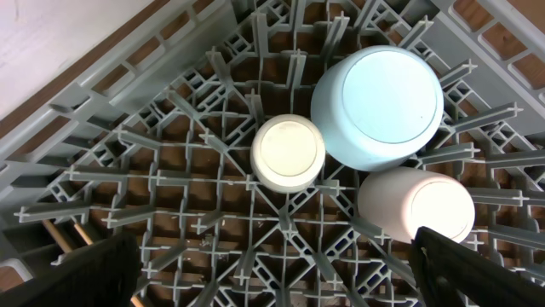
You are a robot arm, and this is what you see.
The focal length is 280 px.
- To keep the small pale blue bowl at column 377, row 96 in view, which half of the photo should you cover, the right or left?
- left
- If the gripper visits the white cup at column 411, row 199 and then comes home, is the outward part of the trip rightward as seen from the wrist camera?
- yes
